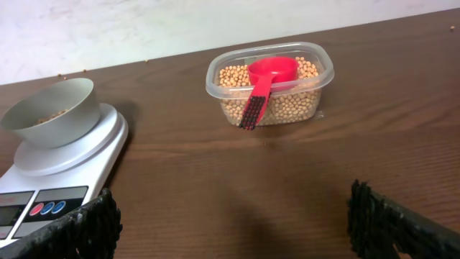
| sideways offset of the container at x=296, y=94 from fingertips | right by 8 centimetres |
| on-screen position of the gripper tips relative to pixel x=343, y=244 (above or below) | above |
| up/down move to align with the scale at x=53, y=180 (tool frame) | down by 11 centimetres |
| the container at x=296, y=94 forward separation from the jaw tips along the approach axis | 20 centimetres |
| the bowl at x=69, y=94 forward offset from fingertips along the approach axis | 28 centimetres |
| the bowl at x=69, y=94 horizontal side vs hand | left |
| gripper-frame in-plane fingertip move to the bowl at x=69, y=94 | left by 25 centimetres and down by 3 centimetres |
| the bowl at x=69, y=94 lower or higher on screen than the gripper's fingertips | higher |
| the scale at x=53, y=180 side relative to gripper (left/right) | left |
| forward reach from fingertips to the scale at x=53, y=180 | 16 centimetres |
